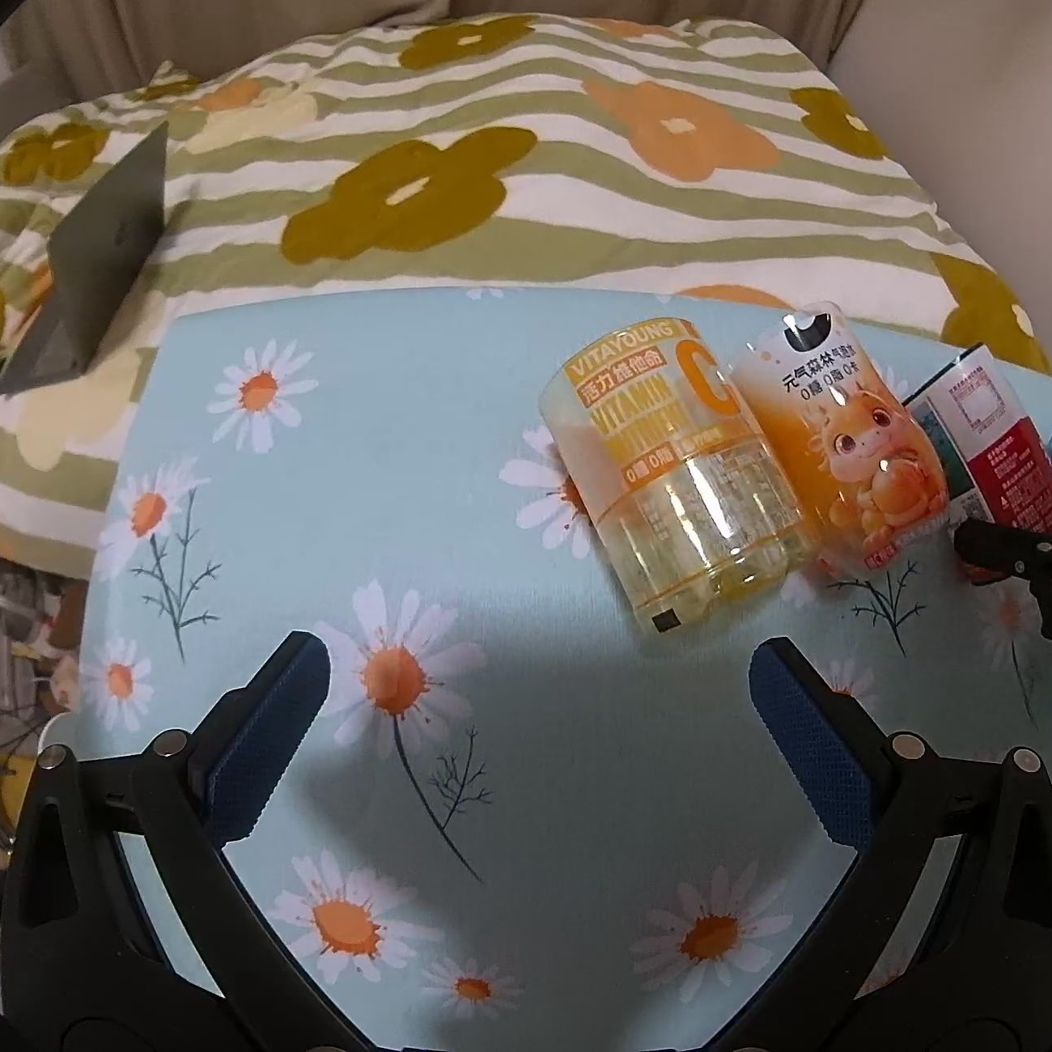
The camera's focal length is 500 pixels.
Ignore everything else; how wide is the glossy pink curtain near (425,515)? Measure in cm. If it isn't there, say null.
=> null
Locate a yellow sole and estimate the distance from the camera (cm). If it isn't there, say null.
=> null
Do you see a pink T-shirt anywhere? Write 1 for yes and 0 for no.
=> 0
Confirm or deny: the yellow cup near (676,478) is wider than 8 centimeters. Write 1 for yes and 0 for no. If it isn't there, say null.
=> 0
Point to a flowered quilt, then give the depth in cm. If it isn't there, say null.
=> (514,163), 46.1 centimeters
